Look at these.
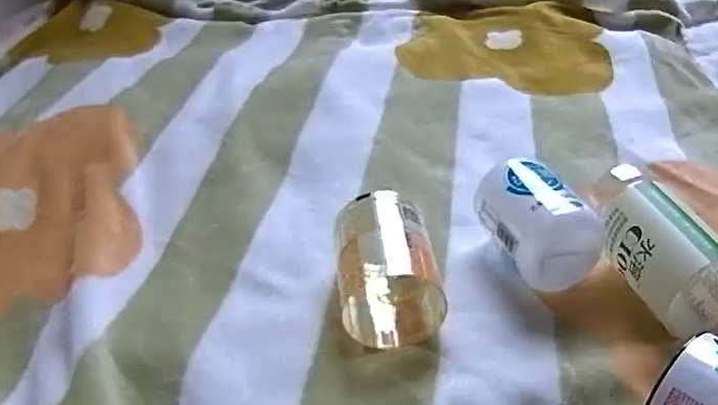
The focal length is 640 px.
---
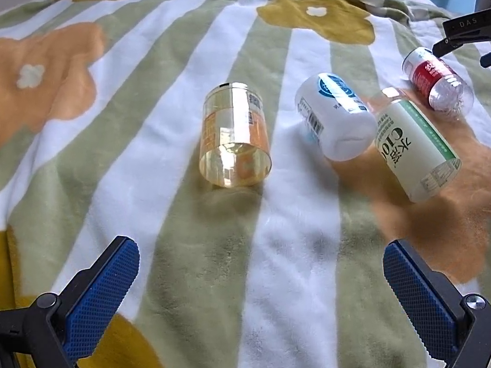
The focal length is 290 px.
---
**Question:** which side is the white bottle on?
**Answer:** right

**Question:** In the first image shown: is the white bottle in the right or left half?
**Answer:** right

